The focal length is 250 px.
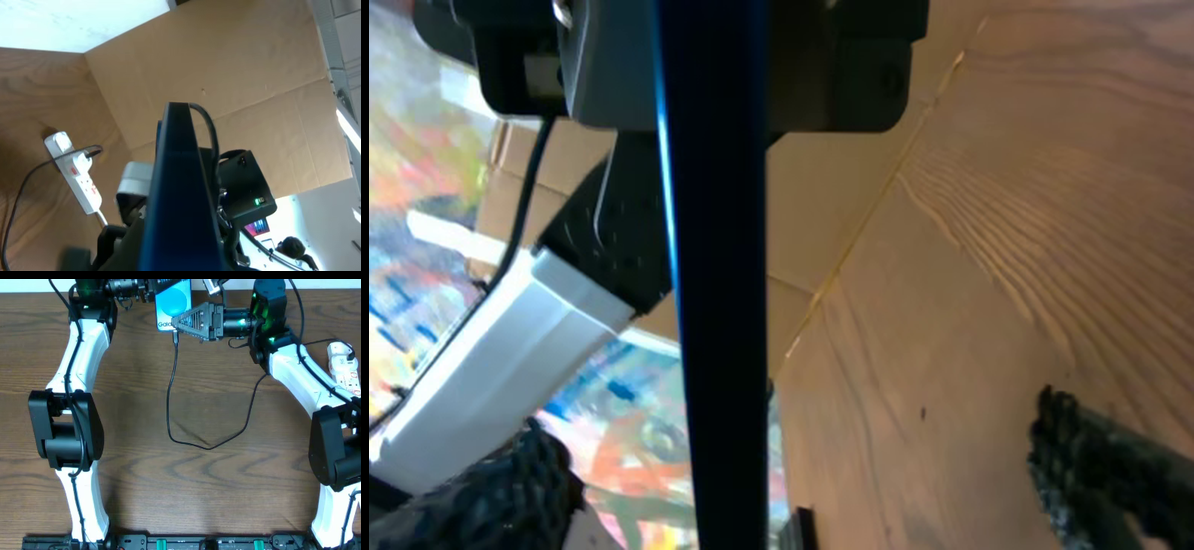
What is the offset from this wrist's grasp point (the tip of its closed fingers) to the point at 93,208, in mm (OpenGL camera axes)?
(-202, -141, -477)

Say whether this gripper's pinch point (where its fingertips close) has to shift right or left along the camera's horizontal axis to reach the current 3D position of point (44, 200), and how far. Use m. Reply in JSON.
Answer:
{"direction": "left", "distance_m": 0.263}

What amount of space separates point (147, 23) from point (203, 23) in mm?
194

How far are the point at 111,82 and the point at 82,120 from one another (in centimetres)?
25.0

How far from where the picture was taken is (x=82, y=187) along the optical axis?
21.94 inches

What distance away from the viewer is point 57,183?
51.6 cm

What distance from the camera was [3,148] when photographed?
417mm

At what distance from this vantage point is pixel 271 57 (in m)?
0.841

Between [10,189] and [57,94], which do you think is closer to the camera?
[10,189]

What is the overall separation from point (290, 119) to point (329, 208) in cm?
365.9

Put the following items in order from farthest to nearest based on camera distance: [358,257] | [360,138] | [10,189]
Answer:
[358,257]
[360,138]
[10,189]

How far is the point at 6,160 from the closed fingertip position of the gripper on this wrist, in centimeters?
44.1

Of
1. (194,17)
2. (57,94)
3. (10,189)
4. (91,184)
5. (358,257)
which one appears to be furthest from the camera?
(358,257)

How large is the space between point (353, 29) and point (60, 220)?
342.7 cm

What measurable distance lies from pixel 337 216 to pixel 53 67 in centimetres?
445.3

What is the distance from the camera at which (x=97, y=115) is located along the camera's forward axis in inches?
32.66

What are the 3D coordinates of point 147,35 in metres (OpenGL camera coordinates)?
(-0.119, 0.350, -0.853)

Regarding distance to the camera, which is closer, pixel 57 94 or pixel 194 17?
pixel 57 94

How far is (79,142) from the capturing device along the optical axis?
66.6cm

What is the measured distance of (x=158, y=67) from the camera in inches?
34.74

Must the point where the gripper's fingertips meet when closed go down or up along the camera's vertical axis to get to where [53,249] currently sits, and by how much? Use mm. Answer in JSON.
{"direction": "down", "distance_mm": 178}

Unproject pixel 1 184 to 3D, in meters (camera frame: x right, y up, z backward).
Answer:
(-0.296, -0.081, -0.388)

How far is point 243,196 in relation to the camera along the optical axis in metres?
0.232

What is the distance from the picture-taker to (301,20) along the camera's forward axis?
31.44 inches

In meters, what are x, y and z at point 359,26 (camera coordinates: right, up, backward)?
(1.975, 1.207, -2.755)

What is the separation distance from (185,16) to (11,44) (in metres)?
0.534

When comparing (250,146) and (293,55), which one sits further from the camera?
(250,146)
